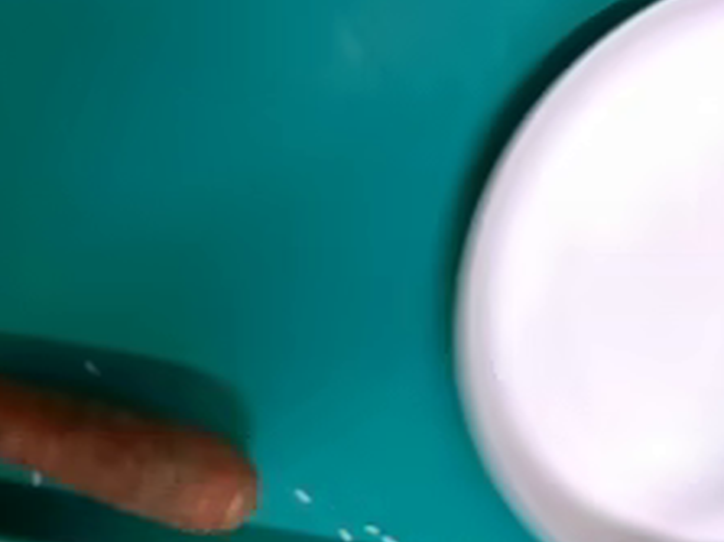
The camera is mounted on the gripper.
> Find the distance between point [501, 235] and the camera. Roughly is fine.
288 mm
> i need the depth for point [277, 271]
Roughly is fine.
292 mm
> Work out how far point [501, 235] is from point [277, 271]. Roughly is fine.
62 mm
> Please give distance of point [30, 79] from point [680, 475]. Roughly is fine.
217 mm
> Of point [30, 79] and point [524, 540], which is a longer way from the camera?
Point [524, 540]
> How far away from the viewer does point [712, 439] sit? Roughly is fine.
316 mm
